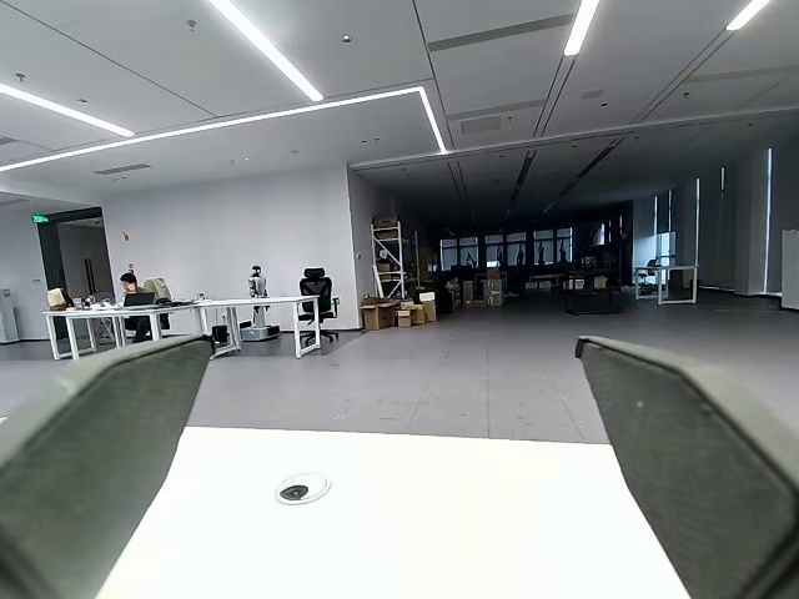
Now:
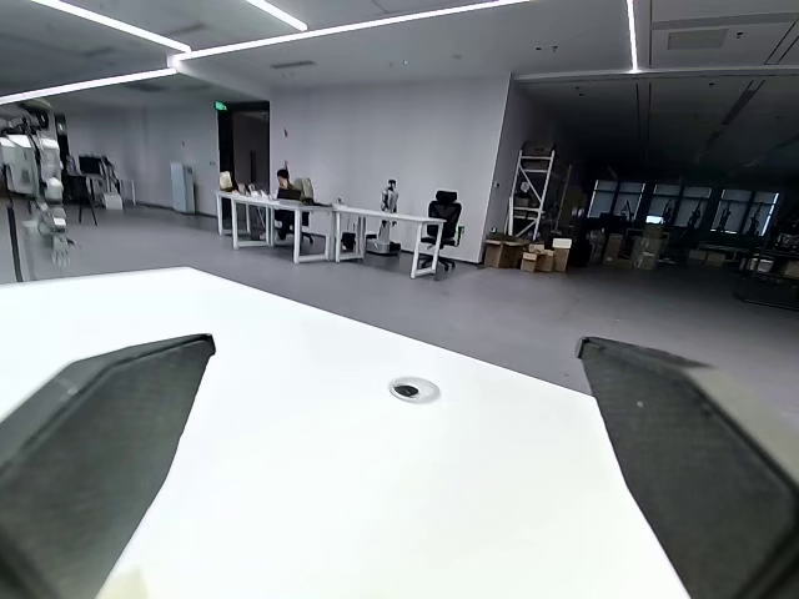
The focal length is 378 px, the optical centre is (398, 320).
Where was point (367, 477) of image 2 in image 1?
out of view
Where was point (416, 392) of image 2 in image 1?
[306, 490]
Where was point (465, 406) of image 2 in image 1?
[358, 483]
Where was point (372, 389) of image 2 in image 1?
[259, 498]
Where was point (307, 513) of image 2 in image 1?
out of view
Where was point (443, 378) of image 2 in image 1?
[333, 461]
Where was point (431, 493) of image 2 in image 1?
out of view
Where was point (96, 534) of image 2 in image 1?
on the gripper
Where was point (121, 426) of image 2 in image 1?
on the gripper
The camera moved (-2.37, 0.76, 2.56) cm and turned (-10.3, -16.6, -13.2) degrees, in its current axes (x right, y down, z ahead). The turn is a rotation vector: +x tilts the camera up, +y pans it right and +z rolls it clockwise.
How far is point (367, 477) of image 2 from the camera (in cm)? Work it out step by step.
Same point in image 1: out of view, so can't triangulate
Estimated depth ≈ 29.6 cm
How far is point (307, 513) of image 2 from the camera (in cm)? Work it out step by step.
Same point in image 1: out of view, so can't triangulate
Estimated depth ≈ 25.6 cm
